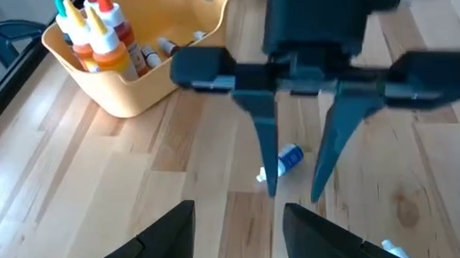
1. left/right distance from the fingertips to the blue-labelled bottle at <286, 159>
right: 0.053 m
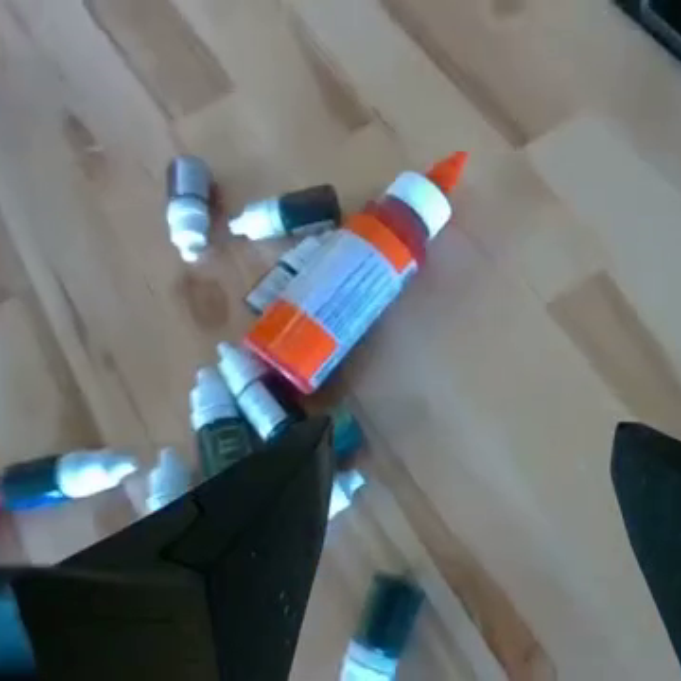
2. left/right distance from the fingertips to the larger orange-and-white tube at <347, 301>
left: 0.042 m
